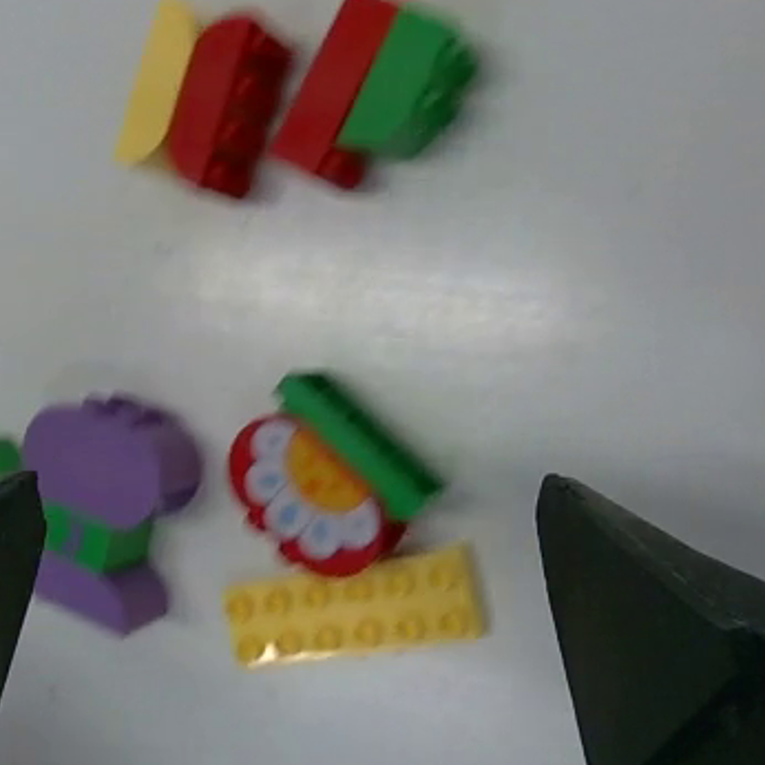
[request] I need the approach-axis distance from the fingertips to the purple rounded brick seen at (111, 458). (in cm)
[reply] About 10.4 centimetres
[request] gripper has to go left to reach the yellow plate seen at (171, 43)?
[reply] Yes
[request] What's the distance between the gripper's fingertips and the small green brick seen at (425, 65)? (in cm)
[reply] About 17.7 centimetres
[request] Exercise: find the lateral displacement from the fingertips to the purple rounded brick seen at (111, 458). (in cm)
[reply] 7.2 centimetres left
